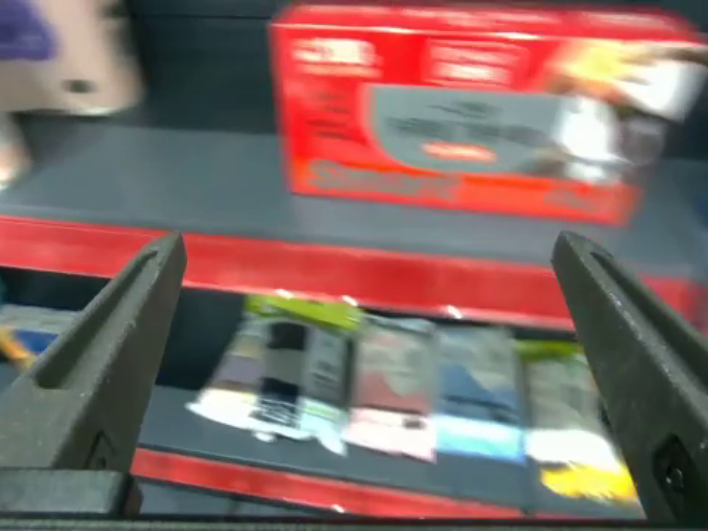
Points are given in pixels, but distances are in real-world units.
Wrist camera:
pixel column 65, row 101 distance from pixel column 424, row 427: 23 inches
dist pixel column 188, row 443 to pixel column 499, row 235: 21 inches
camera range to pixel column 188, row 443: 26 inches
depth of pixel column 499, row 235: 13 inches
